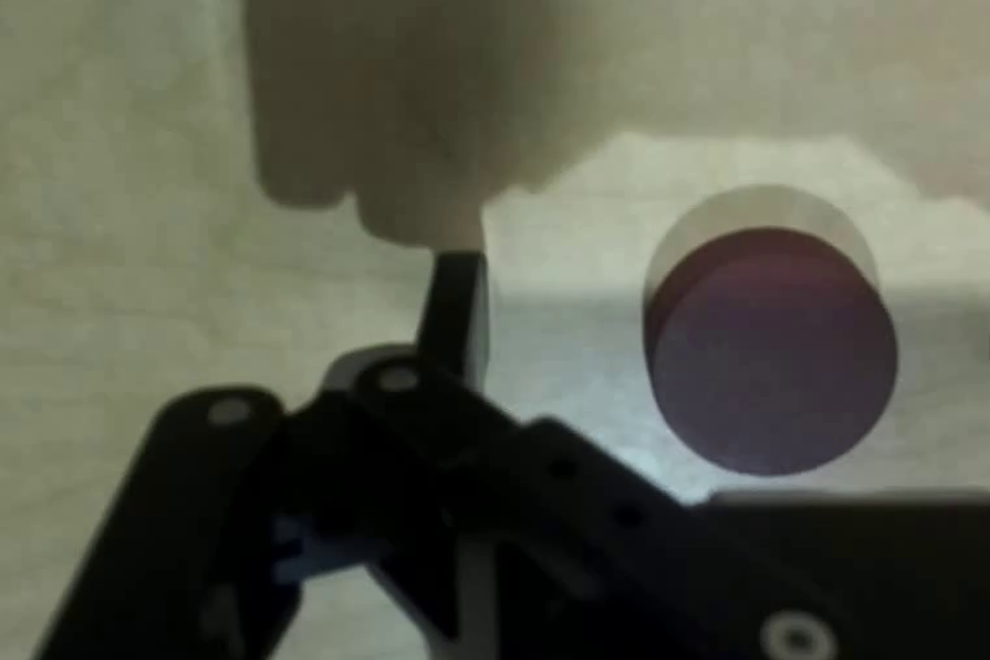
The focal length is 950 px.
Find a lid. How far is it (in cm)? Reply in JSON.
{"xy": [774, 362], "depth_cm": 14.7}
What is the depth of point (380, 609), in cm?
17.7
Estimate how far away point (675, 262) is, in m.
0.159
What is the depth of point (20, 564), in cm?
17.5
